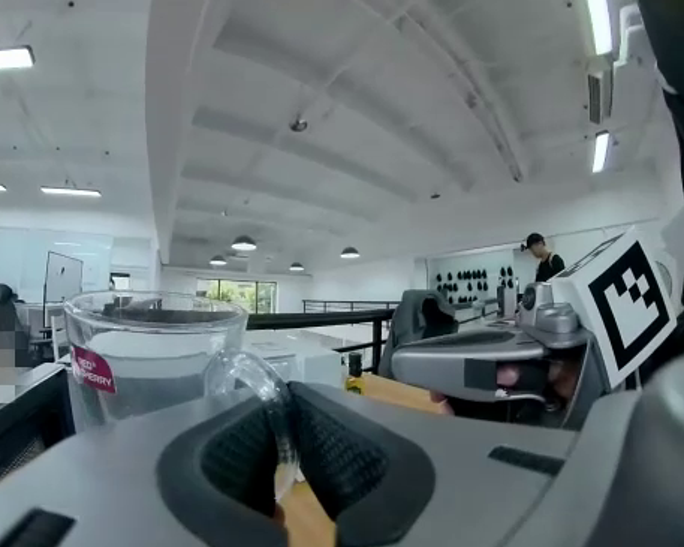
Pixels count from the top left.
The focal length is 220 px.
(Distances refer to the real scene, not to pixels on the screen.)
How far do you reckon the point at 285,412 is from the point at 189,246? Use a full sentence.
From the point at 285,412 to the point at 189,246 it is 883 centimetres.
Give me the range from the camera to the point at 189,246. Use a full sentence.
The distance between the lens and the point at 189,246 is 695 centimetres.
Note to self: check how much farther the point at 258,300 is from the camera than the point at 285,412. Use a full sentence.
Along the depth axis, the point at 258,300 lies beyond the point at 285,412 by 790 centimetres.
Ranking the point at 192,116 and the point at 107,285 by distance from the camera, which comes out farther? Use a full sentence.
Between the point at 192,116 and the point at 107,285, the object deeper in the scene is the point at 107,285.
